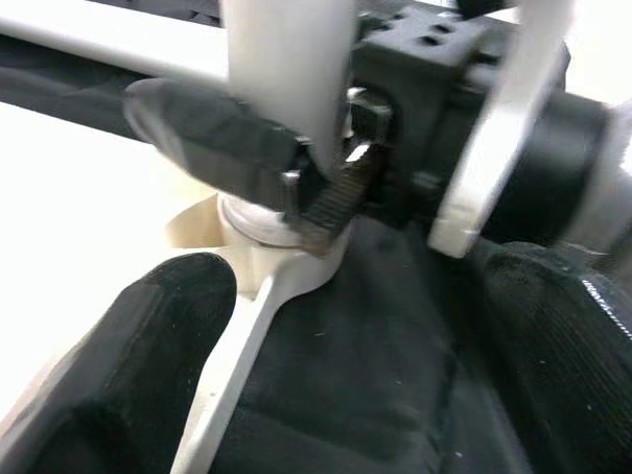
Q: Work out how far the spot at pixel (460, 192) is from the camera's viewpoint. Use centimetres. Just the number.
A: 9.9
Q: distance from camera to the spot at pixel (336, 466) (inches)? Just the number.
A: 5.6
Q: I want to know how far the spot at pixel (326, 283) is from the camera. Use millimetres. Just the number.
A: 190
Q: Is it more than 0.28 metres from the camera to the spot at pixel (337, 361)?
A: no
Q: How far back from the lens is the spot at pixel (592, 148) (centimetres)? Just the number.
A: 9.8
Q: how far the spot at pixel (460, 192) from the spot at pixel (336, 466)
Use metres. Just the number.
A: 0.101
